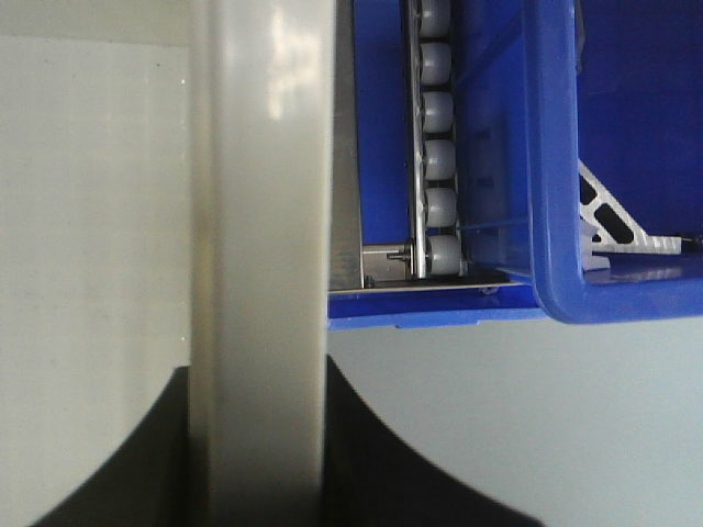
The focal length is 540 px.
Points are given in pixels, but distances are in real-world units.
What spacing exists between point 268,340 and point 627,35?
0.572 m

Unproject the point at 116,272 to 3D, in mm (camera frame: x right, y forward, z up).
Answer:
(-119, 279, -15)

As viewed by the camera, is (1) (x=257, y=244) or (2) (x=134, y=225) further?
(2) (x=134, y=225)

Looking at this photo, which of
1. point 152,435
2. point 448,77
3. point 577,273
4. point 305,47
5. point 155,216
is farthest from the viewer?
point 448,77

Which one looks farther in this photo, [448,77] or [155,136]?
[448,77]

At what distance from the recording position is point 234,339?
0.071 metres

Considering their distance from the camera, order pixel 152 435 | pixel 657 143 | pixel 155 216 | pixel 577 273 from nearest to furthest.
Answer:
pixel 152 435
pixel 577 273
pixel 155 216
pixel 657 143

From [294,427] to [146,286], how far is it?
227 mm

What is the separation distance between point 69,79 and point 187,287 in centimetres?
12.0

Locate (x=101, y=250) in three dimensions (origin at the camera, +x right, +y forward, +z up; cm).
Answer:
(-12.6, 27.8, -0.4)

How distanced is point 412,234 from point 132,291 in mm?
206

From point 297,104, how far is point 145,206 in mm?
239

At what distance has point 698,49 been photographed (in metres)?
0.482

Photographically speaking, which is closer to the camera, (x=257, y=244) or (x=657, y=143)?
(x=257, y=244)

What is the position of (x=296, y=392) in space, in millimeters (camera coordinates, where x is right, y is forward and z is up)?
(-7, 75, -21)

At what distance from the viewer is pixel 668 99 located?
20.43 inches

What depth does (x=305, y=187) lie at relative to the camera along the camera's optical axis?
0.068 metres

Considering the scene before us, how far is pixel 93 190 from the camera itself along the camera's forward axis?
27.8 cm

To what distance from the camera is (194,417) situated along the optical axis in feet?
0.275

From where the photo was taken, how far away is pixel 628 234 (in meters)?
0.351

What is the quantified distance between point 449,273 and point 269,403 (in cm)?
34.5

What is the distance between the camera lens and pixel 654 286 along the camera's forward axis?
0.786ft

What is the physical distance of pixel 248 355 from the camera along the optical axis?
0.072 m
